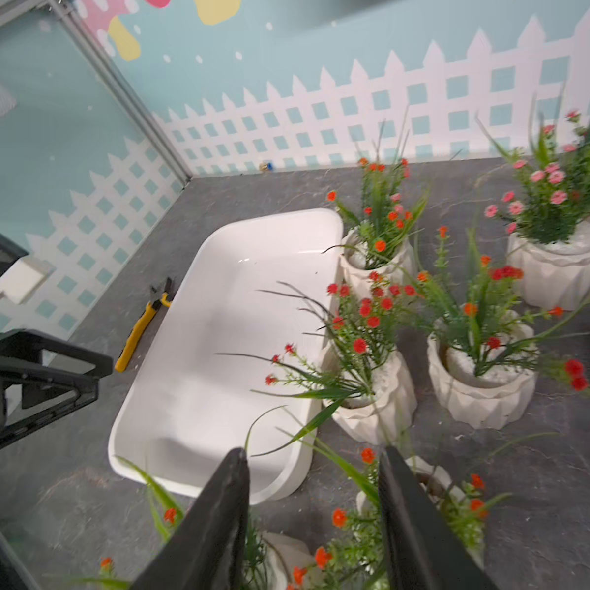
From the tips of the fingers, how far is it to the red-blossomed pot near column 560, row 279 (m)? 0.323 m
